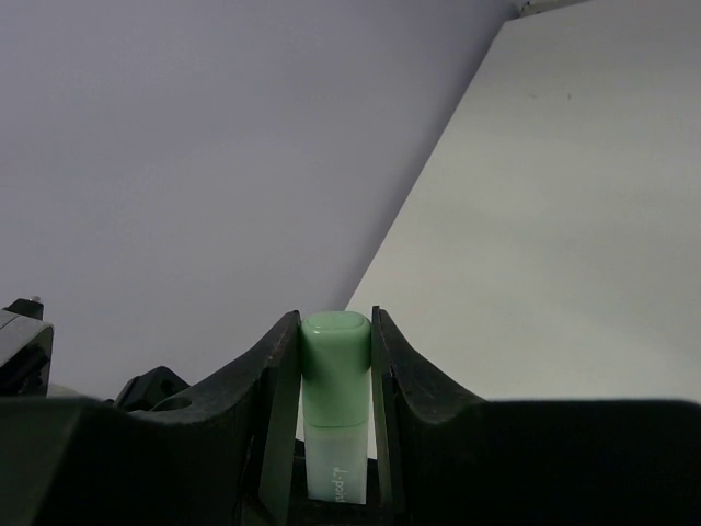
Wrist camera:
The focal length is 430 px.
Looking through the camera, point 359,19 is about 54.3 cm away.
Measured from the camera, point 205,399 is 7.7 cm away.
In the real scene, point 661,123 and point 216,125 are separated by 45.4 cm, point to point.
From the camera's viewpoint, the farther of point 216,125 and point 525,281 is point 216,125.
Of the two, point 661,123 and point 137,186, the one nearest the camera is point 661,123.
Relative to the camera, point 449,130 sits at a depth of 61.7 cm.
